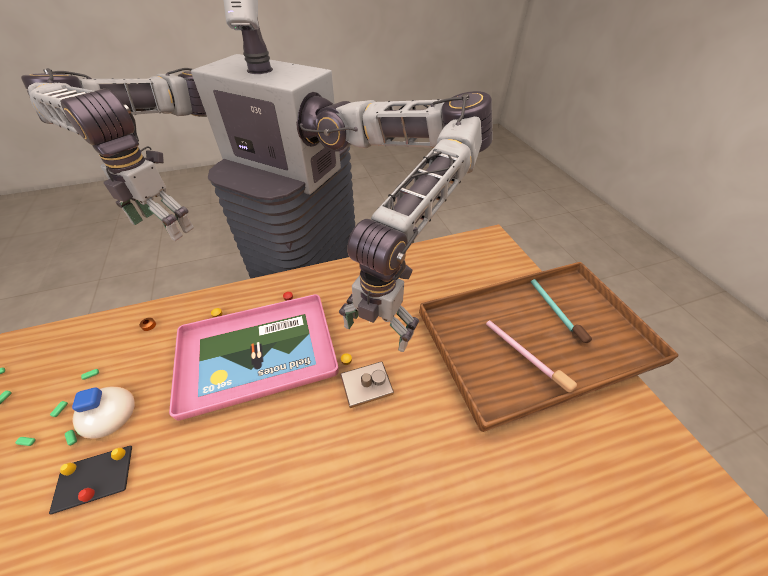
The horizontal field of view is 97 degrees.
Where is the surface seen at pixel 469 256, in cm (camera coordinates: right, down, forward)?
(28.6, -10.5, 114.7)

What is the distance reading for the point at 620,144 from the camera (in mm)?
2459

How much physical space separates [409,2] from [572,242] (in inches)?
87.43

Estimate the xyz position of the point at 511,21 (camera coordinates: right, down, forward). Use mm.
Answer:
(1116, -2332, 2998)

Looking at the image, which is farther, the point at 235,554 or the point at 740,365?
the point at 740,365

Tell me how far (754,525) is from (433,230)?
2.006 m

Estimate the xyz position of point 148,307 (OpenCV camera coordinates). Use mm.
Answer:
(-681, 56, 991)

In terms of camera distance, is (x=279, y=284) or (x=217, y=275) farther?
(x=217, y=275)

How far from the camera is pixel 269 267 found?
4.002ft

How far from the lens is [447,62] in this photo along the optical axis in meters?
3.067

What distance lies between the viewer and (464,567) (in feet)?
1.972

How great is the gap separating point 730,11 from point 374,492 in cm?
276.5

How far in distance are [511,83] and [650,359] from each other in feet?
11.011

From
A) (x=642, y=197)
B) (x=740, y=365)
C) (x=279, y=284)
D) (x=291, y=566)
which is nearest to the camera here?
(x=291, y=566)

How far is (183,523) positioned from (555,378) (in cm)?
81.9

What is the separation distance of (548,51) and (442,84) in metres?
0.896

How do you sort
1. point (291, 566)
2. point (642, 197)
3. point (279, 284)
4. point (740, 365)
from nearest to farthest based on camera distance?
point (291, 566) < point (279, 284) < point (740, 365) < point (642, 197)

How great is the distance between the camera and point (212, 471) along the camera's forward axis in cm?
70.2

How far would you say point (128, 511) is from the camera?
65.4cm

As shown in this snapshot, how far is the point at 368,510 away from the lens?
25.89 inches

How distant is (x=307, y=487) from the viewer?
683mm

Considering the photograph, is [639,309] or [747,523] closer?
[747,523]

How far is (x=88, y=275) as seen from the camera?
210.6 cm
